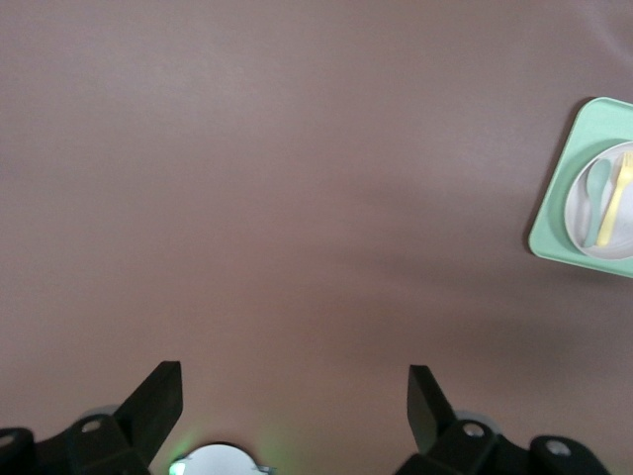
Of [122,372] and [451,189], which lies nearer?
[451,189]

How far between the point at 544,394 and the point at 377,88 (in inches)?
25.86

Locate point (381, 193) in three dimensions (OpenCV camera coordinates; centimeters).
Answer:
(10.0, -7.8, 62.4)

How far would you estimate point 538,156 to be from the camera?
0.618 metres

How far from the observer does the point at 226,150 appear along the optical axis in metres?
0.595

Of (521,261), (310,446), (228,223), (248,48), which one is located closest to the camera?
(248,48)

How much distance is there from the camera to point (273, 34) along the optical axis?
21.78 inches

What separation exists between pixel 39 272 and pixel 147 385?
2.136ft

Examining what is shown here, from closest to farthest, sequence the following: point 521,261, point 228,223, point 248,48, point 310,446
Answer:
point 248,48 → point 228,223 → point 521,261 → point 310,446

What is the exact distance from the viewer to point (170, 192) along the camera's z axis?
609 mm

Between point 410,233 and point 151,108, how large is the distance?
452mm

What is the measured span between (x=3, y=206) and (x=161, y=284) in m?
0.270

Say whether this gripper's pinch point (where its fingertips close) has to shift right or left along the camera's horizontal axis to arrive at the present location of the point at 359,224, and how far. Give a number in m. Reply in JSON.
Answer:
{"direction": "right", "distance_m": 0.076}

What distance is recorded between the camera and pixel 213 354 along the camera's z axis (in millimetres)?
689

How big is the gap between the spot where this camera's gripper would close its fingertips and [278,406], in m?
0.616

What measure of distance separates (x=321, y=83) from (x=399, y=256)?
1.001 ft

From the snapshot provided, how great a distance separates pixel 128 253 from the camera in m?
0.632

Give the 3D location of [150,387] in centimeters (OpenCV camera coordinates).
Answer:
(-5.6, 4.9, 12.7)

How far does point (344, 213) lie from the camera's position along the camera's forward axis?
630 mm

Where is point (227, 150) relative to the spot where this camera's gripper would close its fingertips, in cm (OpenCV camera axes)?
(-13.2, -20.3, 43.1)

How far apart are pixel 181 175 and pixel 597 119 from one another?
665 millimetres

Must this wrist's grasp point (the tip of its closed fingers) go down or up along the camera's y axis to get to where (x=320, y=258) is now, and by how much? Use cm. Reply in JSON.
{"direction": "up", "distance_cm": 3.4}

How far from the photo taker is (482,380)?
0.726m

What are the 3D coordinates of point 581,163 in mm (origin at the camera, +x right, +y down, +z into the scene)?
(426, -127, 618)

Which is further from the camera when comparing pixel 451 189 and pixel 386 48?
pixel 451 189

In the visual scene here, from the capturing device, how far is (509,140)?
0.609 meters

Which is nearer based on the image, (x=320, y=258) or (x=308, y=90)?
(x=308, y=90)
